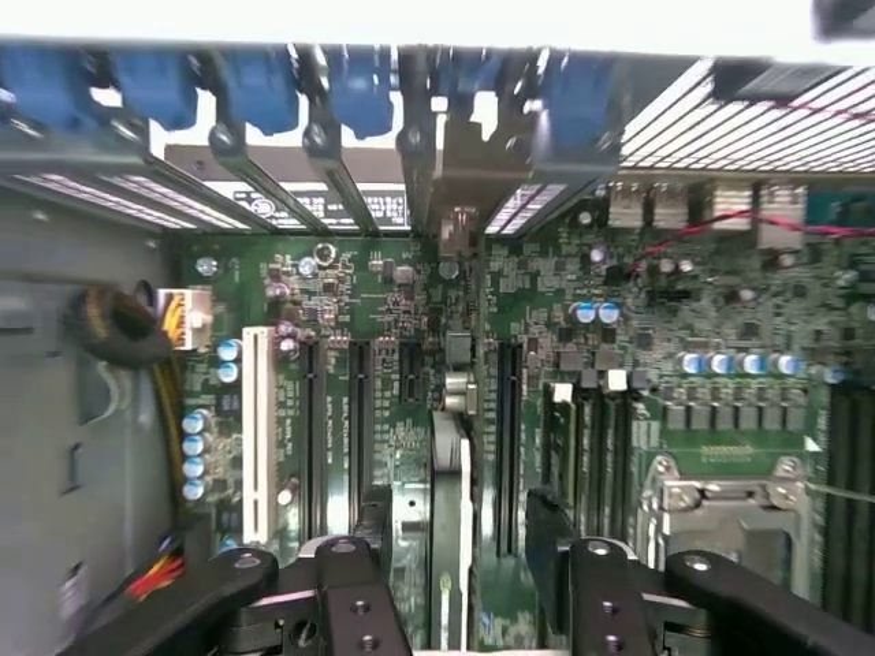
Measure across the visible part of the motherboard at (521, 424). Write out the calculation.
Actual size ~ 27.2 cm
Edges: (186, 436), (829, 414)
Size in pixels = sqrt((829 - 186)**2 + (436 - 414)**2) = 643 px
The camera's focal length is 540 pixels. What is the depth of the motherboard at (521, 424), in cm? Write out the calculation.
Distance from the camera = focal length * actual size / size in pixels = 540 * 27.2 / 643 = 22.8 cm
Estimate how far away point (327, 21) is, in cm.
7.3
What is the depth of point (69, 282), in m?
0.16
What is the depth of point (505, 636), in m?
0.23
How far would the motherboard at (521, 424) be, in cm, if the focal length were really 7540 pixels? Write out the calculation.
Distance from the camera = focal length * actual size / size in pixels = 7540 * 27.2 / 643 = 319.0 cm
